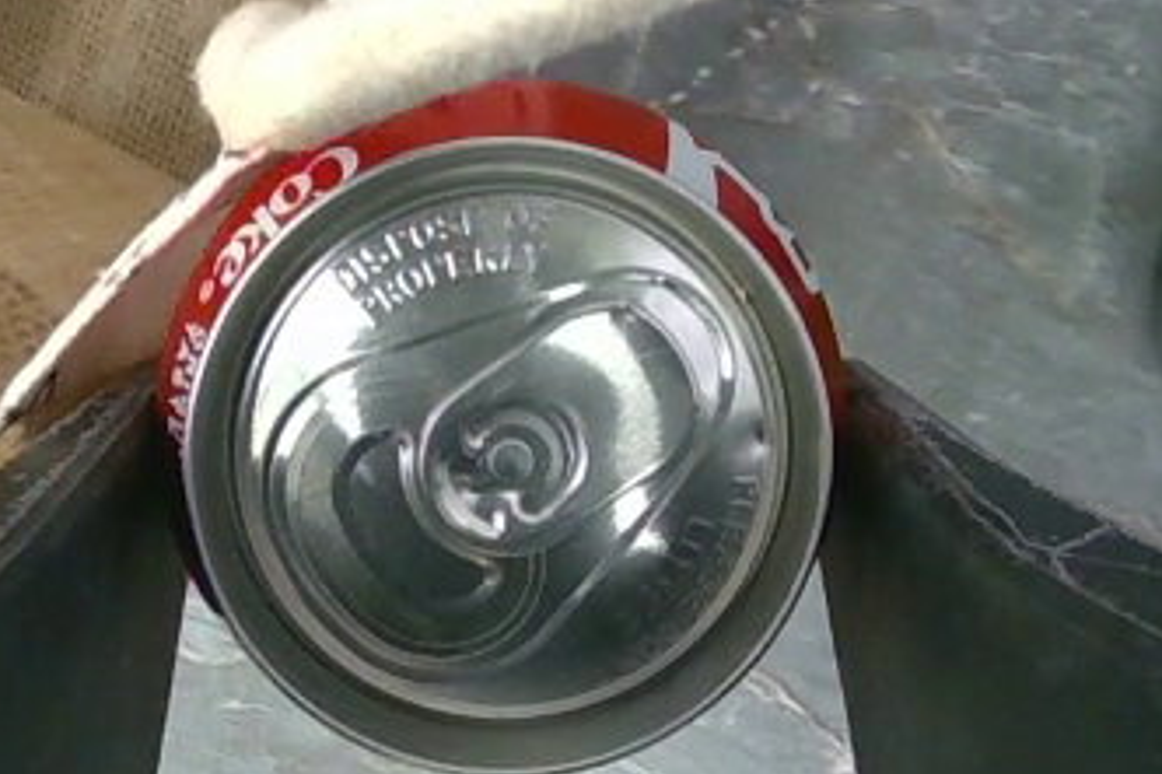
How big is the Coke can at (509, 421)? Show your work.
Physical size ≈ 5.9 cm
Edge pixels: (430, 104), (594, 760)
Apparent size = √((594 − 430)² + (760 − 104)²) = 676 px
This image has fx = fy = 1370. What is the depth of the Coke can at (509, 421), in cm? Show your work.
Depth = focal length × physical size ÷ apparent size = 1370 × 5.9 ÷ 676 = 12.0 cm
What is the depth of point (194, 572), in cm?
12.4
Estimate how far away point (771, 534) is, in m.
0.119
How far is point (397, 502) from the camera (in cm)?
11.8
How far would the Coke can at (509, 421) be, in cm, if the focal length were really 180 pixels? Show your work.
Depth = focal length × physical size ÷ apparent size = 180 × 5.9 ÷ 676 = 1.6 cm
